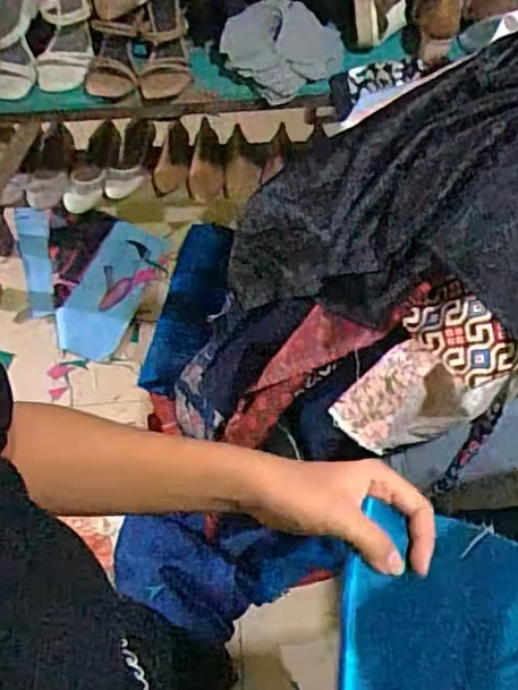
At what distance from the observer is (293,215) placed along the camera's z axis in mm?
804

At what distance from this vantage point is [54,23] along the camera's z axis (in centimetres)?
115.7

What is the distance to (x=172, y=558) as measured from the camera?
47.91 inches

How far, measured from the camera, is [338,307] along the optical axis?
789mm

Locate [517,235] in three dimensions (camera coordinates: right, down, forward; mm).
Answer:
(260, -111, 651)

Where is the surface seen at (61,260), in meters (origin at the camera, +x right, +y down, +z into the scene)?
(-0.516, -0.222, 1.719)

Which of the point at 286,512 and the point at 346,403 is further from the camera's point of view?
the point at 346,403

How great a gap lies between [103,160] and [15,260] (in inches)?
15.02

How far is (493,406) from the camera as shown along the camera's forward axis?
0.760m

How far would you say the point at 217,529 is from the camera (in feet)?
3.984

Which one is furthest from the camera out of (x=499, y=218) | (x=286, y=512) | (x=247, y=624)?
(x=247, y=624)

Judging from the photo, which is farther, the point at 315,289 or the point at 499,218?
the point at 315,289

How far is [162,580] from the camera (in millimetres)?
1208

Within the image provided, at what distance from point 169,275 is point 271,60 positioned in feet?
2.266

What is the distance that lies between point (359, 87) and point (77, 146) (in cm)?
82.2

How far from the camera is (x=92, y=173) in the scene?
5.040 feet

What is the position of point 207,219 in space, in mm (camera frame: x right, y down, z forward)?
(-139, -342, 1778)

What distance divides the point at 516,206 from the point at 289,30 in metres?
0.674

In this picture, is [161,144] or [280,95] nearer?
[280,95]

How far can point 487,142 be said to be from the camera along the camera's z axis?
0.676 meters

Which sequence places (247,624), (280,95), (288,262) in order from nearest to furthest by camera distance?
(288,262)
(280,95)
(247,624)

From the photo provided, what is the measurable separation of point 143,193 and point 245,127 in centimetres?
29.5

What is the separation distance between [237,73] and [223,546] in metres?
0.855
